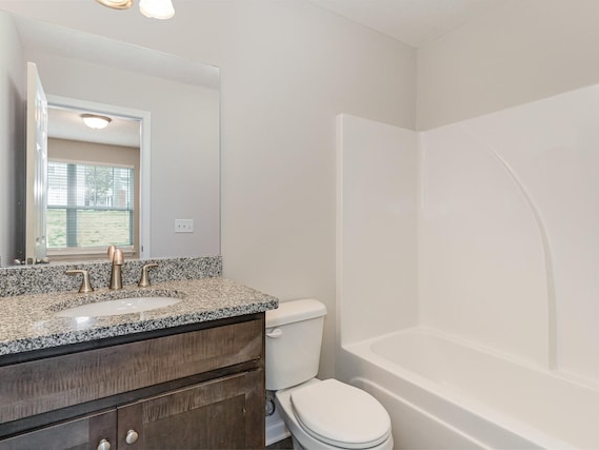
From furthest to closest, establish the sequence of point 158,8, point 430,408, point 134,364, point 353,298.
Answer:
point 353,298 → point 430,408 → point 158,8 → point 134,364

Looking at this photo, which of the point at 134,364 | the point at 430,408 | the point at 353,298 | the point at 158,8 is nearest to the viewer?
the point at 134,364

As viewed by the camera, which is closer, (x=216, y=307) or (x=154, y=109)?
(x=216, y=307)

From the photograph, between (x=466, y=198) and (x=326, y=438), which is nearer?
(x=326, y=438)

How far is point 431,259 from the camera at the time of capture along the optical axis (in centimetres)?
235

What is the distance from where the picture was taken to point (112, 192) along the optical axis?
1454 mm

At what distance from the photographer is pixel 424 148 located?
2400mm

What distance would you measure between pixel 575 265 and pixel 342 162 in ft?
4.20

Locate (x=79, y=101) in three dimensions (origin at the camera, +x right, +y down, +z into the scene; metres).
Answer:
(-0.93, -0.52, 1.35)

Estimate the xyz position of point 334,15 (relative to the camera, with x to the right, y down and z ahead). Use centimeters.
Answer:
(21, -128, 203)

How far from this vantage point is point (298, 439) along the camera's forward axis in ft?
4.55

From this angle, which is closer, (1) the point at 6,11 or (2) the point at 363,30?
(1) the point at 6,11

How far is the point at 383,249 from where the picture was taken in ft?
7.27

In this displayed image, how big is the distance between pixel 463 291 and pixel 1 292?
236 cm

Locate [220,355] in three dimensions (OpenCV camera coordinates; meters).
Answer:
(-0.26, 0.42, 1.05)

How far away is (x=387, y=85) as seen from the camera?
2325mm

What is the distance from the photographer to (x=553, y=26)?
182 centimetres

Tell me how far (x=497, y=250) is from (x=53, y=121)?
92.4 inches

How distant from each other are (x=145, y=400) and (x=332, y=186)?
4.83 feet

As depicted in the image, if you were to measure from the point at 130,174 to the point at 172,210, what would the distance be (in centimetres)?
25

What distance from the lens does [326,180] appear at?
2.00 m

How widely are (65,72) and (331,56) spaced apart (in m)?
1.41

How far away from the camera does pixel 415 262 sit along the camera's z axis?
7.92ft
